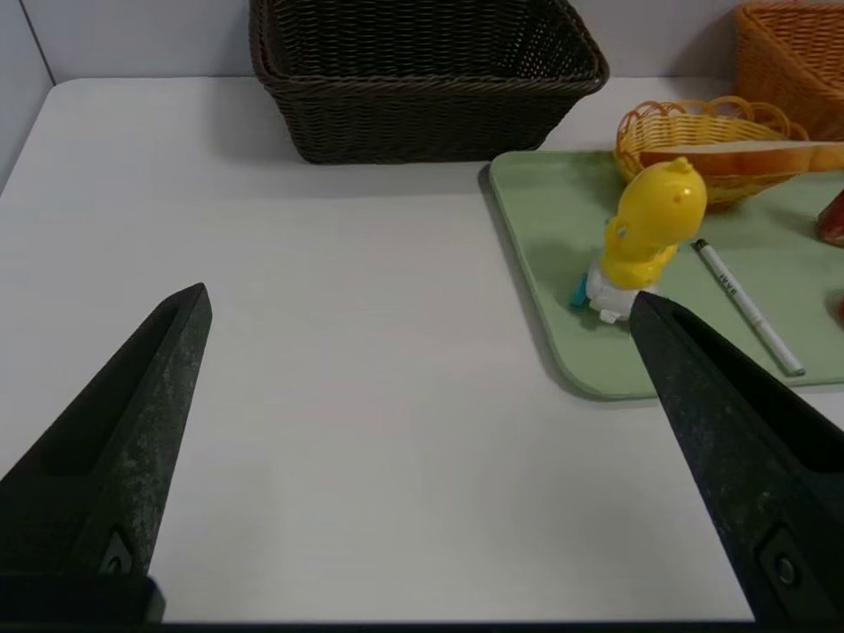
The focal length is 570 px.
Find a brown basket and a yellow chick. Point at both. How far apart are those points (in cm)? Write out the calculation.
Brown basket: at (835, 60), depth ≈ 64.5 cm
Yellow chick: at (663, 200), depth ≈ 34.8 cm
Gap in the image plane ≈ 41.8 cm
Depth gap = 64.5 - 34.8 = 29.7 cm
Distance = √(gap in the image plane² + depth gap²) = √(41.8² + 29.7²) = 51.3 cm
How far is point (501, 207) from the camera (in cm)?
48.7
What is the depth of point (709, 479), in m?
0.095
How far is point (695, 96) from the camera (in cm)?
64.7
